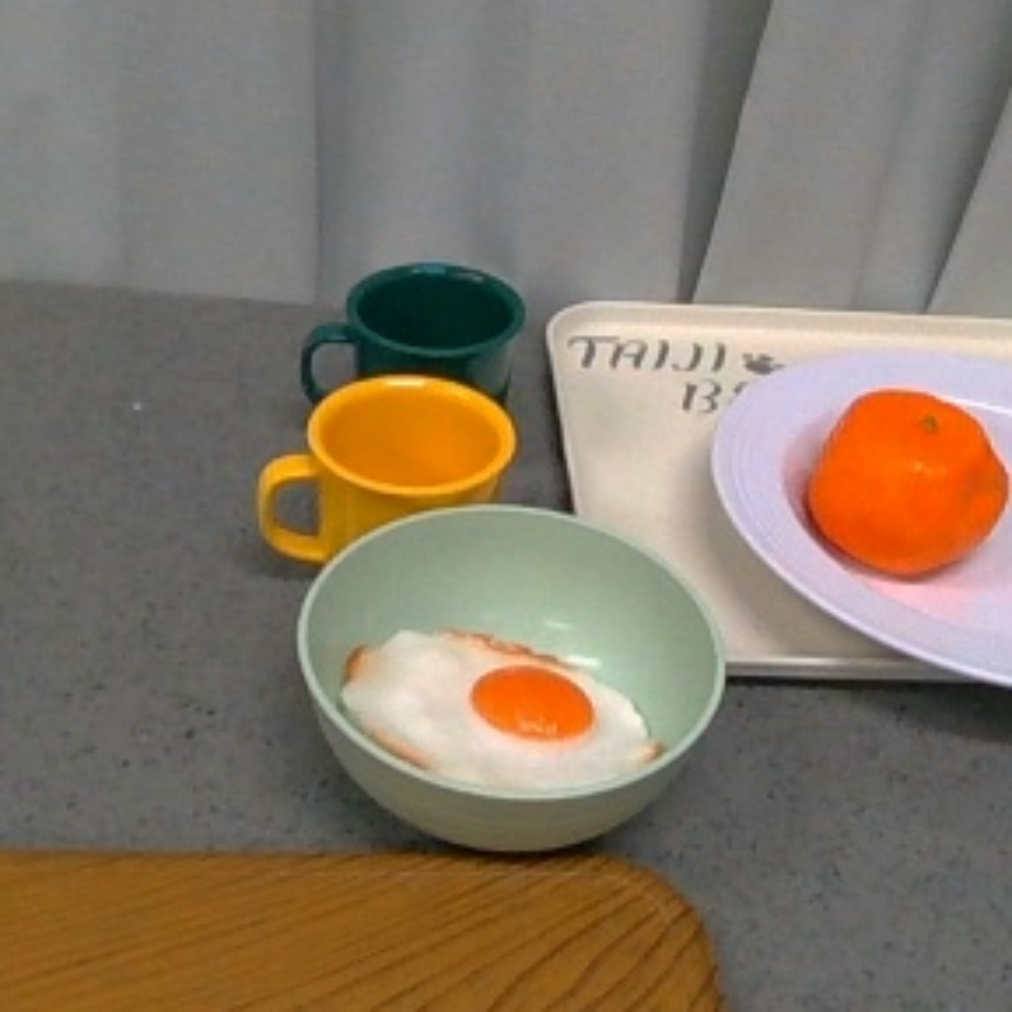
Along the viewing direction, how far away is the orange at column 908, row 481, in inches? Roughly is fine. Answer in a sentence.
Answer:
The orange at column 908, row 481 has a depth from the camera of 21 in.
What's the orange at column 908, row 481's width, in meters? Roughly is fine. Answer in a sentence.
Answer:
A grasp on the orange at column 908, row 481 requires a jaw opening of about 0.07 m.
